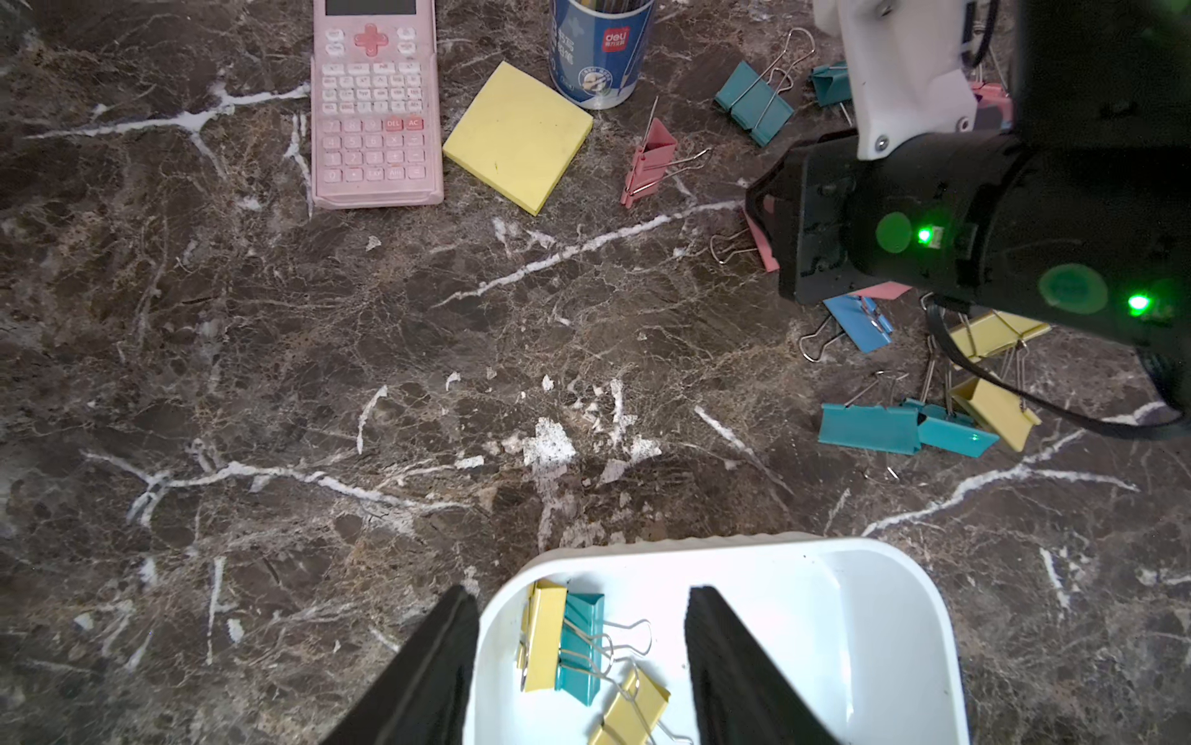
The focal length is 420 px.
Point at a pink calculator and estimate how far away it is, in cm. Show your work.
Pixel: (374, 68)
Opposite edges: (312, 104), (437, 101)
Apparent size = sqrt((437 - 312)^2 + (104 - 101)^2) = 125 px
Physical size ≈ 8.0 cm
Distance from the camera = focal length * physical size / apparent size = 420 * 8.0 / 125 = 26.9 cm
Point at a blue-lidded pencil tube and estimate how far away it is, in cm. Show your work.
Pixel: (597, 42)
Opposite edges: (549, 54), (644, 54)
Apparent size = 644 - 549 = 95 px
Physical size ≈ 6.2 cm
Distance from the camera = focal length * physical size / apparent size = 420 * 6.2 / 95 = 27.4 cm
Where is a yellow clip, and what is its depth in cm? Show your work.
Pixel: (994, 407)
Opposite edges: (961, 384), (1029, 432)
Apparent size = sqrt((1029 - 961)^2 + (432 - 384)^2) = 83 px
Physical size ≈ 5.4 cm
Distance from the camera = focal length * physical size / apparent size = 420 * 5.4 / 83 = 27.3 cm
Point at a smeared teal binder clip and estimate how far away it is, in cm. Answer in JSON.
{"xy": [870, 428], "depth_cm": 25.5}
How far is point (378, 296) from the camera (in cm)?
27.5
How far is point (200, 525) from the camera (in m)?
0.25
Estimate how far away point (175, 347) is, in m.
0.26
